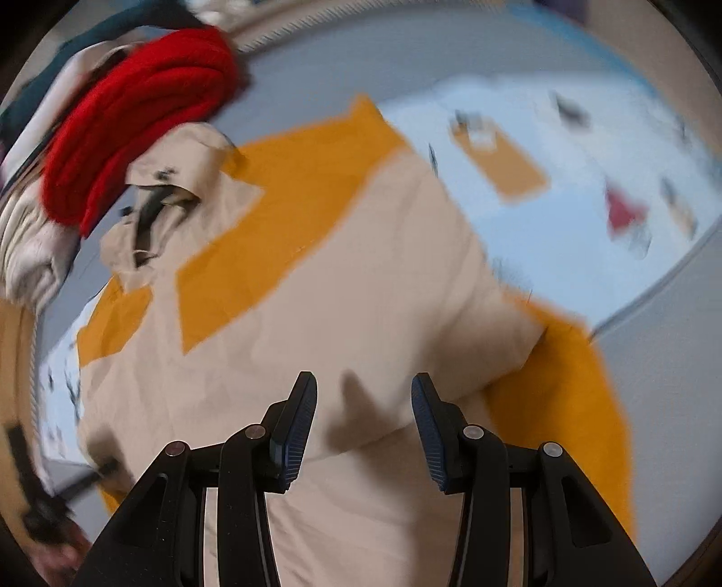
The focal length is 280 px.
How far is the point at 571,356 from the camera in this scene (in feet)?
0.477

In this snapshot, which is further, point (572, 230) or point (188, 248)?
point (188, 248)

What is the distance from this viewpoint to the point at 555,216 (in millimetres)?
184

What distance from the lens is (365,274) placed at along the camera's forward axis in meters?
0.187

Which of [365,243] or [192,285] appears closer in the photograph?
[365,243]

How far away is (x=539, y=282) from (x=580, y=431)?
112mm

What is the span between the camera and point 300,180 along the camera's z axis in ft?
0.783

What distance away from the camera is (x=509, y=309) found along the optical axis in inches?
6.11

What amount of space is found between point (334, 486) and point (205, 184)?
0.296 metres

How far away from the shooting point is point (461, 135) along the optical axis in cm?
23.3

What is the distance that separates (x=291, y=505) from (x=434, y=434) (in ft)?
0.503

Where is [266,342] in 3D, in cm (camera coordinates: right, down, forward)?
(-7.0, 2.7, 19.4)

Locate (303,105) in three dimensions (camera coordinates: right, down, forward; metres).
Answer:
(-0.085, -0.290, 0.322)

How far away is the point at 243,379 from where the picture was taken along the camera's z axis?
192mm

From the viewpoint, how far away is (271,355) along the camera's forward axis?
0.192 metres

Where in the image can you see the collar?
(172,190)

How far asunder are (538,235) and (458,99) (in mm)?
206

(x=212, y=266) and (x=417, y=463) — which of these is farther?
(x=212, y=266)
